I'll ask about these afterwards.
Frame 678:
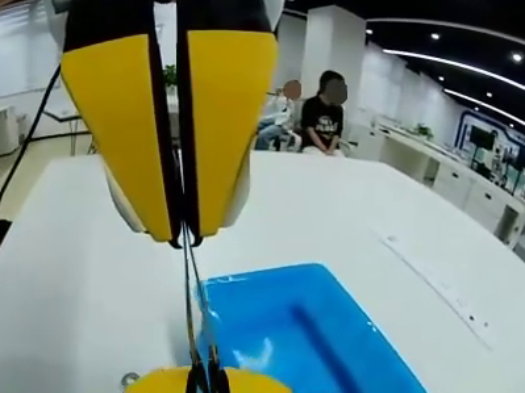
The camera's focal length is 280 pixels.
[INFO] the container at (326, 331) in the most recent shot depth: 9 inches
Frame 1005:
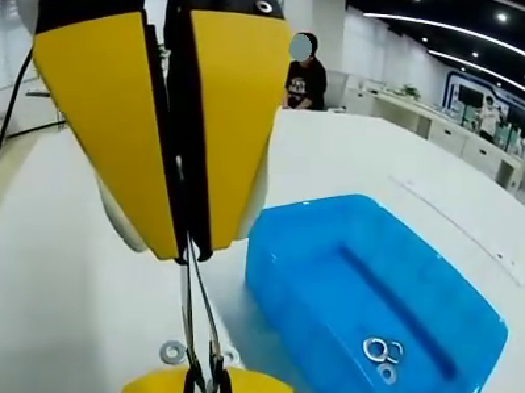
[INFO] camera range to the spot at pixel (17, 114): 110 inches
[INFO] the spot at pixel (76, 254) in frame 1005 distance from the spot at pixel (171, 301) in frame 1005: 4 inches
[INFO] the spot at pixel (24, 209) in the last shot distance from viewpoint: 9 inches
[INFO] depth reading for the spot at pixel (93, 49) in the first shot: 2 inches
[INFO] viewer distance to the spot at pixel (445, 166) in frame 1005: 25 inches
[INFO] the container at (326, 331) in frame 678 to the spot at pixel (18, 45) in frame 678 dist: 192 inches
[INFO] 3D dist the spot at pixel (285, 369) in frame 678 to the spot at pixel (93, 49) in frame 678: 9 inches
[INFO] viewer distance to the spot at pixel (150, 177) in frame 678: 2 inches
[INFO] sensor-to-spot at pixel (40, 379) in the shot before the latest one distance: 5 inches
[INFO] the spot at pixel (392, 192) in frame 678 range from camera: 29 inches
